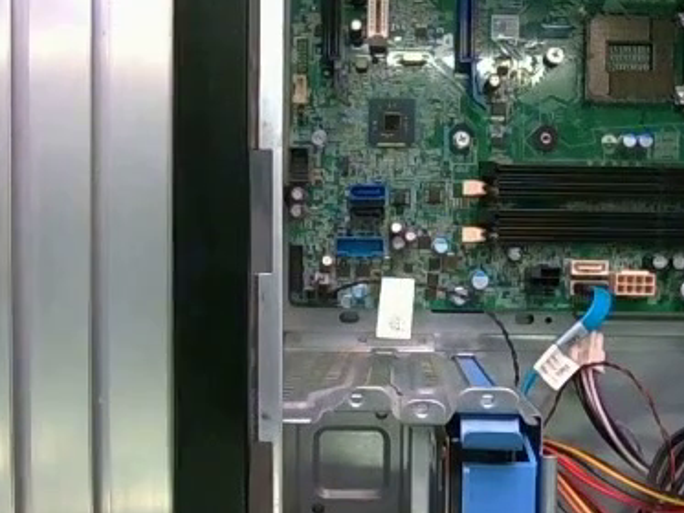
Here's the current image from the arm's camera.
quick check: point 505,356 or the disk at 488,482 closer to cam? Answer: the disk at 488,482
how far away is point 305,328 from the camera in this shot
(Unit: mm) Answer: 353 millimetres
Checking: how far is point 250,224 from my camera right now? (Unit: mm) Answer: 190 millimetres
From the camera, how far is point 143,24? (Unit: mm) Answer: 367 millimetres
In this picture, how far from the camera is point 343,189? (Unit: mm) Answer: 340 millimetres
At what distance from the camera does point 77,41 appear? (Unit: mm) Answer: 369 millimetres
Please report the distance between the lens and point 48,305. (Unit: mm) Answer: 371 millimetres
